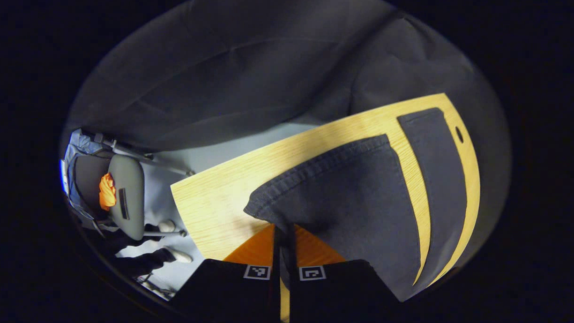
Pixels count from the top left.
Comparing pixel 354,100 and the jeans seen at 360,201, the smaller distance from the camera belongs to the jeans seen at 360,201.
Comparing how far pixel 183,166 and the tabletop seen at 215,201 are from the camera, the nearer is the tabletop seen at 215,201.
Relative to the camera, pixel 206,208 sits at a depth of 6.1 inches.
